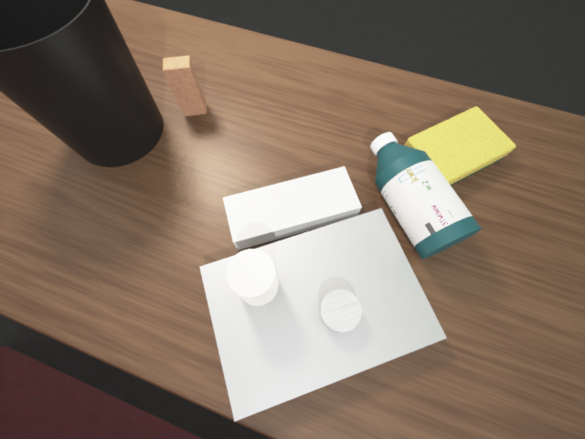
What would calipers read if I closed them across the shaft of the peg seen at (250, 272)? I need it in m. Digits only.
0.042

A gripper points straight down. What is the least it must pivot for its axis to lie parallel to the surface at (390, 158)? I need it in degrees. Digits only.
42

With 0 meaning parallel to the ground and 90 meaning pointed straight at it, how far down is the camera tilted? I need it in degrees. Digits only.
67

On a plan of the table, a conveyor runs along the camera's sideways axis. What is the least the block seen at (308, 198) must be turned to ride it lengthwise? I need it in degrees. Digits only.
16

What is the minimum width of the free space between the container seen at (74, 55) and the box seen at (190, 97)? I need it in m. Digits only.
0.026

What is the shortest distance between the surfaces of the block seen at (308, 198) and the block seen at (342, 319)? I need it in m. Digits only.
0.006

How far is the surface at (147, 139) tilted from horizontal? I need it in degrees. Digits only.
87

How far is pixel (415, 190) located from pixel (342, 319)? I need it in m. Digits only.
0.150

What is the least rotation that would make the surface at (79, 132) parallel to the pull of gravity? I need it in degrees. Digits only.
3

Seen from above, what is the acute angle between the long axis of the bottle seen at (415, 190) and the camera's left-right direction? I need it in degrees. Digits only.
66

